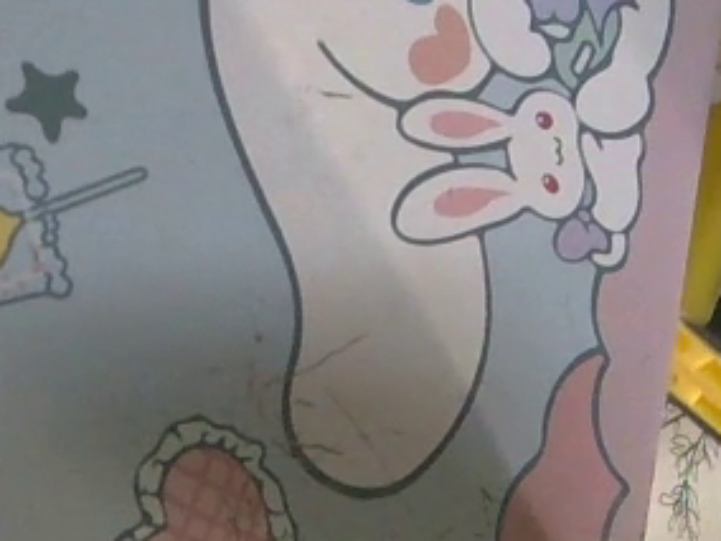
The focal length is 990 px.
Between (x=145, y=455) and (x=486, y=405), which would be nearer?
(x=145, y=455)

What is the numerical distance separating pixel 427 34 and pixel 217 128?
26 millimetres

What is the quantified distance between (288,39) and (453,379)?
34 millimetres

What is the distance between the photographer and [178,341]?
0.076 metres

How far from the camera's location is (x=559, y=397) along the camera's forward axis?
0.101 m

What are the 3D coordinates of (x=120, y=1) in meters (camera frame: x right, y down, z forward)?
(-0.019, -0.021, 0.076)

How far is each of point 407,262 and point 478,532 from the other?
26 mm

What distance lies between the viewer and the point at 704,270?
0.135 meters

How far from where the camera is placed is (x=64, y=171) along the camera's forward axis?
71mm

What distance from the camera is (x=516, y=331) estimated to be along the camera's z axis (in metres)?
0.098

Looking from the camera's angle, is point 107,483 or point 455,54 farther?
point 455,54

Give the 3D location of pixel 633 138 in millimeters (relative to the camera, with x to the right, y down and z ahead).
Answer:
(29, -14, 111)

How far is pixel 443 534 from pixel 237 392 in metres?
0.025

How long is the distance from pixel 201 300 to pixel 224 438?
0.011m

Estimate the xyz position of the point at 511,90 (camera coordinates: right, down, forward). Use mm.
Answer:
(15, -18, 101)

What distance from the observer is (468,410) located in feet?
0.307

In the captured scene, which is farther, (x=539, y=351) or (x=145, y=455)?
(x=539, y=351)

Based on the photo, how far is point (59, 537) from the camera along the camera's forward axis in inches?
2.70

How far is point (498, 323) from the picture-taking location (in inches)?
3.80

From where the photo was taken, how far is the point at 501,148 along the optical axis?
99 millimetres
